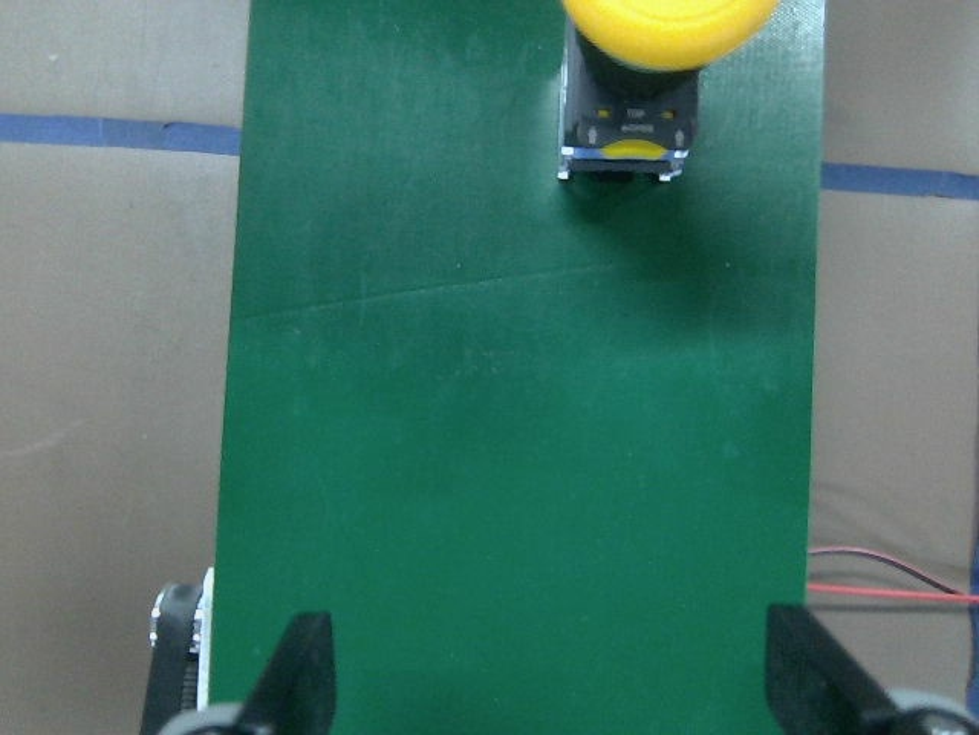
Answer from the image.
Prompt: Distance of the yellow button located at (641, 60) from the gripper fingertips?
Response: My estimate: 11.8 cm.

